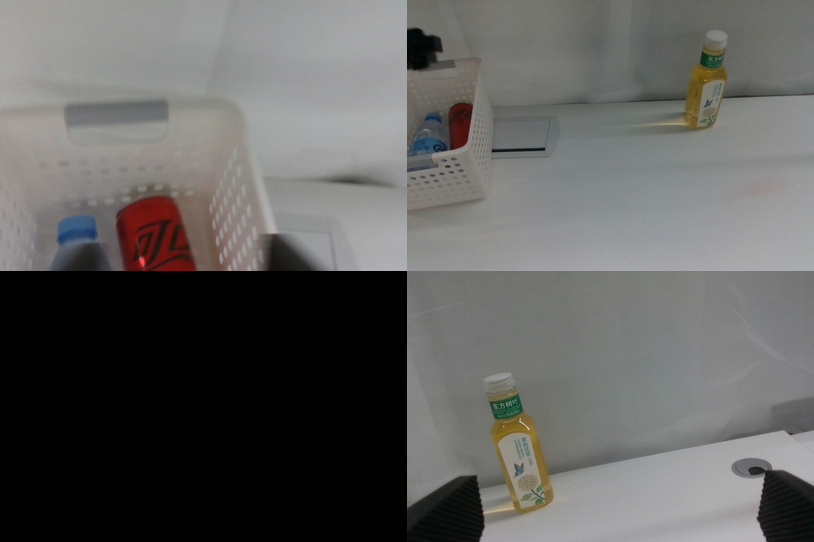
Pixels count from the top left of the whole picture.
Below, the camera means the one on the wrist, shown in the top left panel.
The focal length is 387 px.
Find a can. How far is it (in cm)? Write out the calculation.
Position in the image: (153, 237)
Edge pixels: (120, 245), (184, 231)
Span in the image = √((184 - 120)² + (245 - 231)²) = 66 px
Actual span ≈ 5.4 cm
Distance from the camera = focal length · actual span / span in the image = 387 · 5.4 / 66 = 31.7 cm
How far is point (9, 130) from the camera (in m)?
0.265
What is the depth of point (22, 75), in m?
0.259
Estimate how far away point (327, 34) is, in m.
0.226
